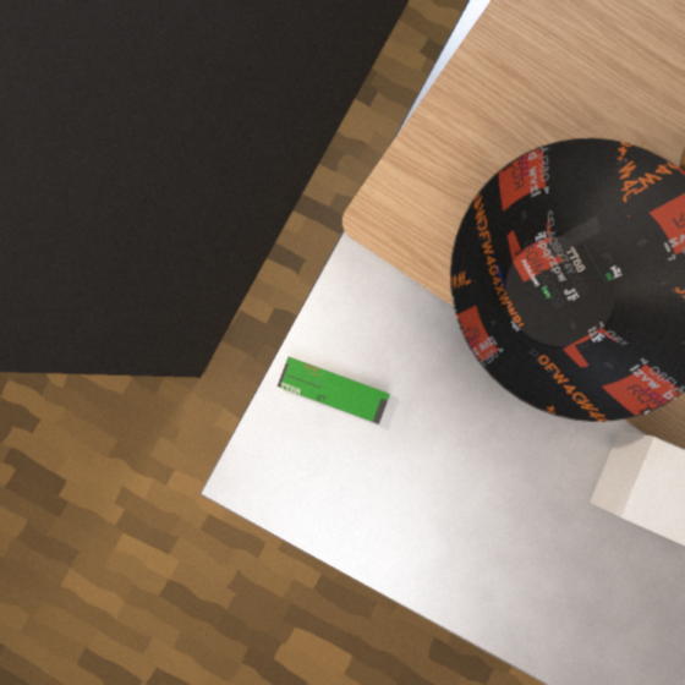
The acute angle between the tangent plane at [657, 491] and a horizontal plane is 0°.
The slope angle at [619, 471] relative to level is 90°.
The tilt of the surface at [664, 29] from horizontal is 0°.
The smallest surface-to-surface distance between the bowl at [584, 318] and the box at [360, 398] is 8.8 centimeters.
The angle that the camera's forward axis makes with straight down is 4°.
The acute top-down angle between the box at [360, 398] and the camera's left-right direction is 20°.
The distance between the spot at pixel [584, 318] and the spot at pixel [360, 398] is 20.5 centimeters.
